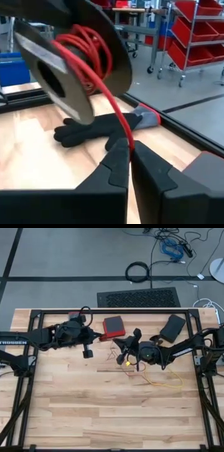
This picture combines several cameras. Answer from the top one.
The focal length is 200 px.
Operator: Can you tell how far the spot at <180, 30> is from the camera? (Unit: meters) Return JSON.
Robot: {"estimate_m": 2.742}
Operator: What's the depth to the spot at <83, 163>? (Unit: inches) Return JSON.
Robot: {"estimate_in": 12.8}
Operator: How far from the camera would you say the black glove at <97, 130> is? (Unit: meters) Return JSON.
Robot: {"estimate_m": 0.391}
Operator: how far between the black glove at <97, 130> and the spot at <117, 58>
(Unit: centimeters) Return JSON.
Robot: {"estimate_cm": 29.1}
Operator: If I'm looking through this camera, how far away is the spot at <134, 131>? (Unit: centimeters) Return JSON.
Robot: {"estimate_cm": 41.7}
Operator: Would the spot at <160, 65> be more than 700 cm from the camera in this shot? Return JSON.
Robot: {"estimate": false}
